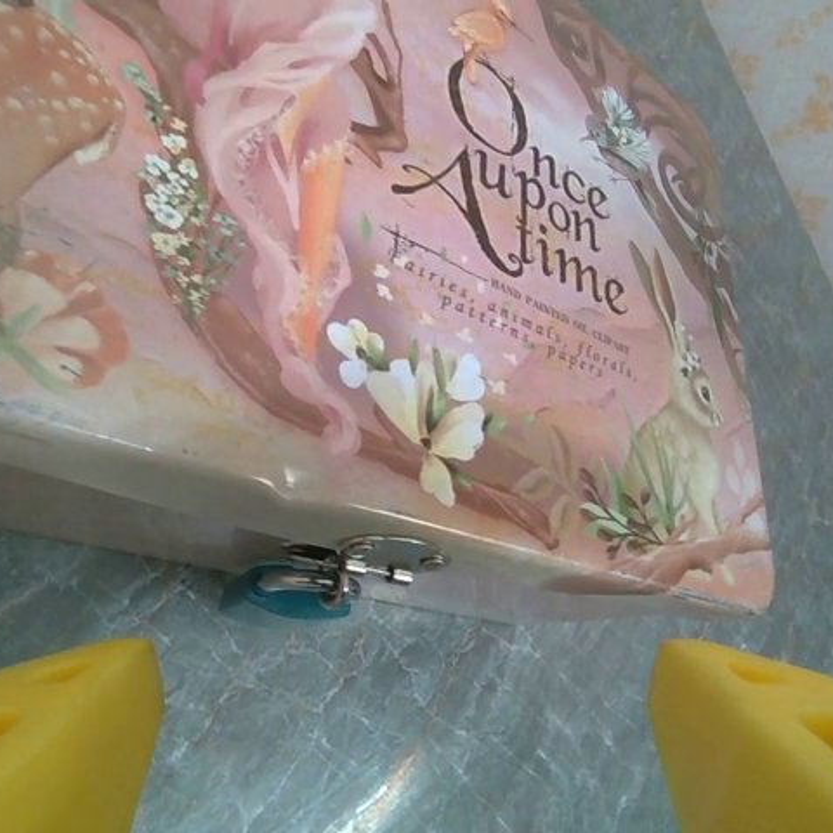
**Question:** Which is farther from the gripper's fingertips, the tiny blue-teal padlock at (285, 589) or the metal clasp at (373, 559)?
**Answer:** The tiny blue-teal padlock.

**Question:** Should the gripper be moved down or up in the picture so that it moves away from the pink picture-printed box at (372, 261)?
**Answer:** Down.

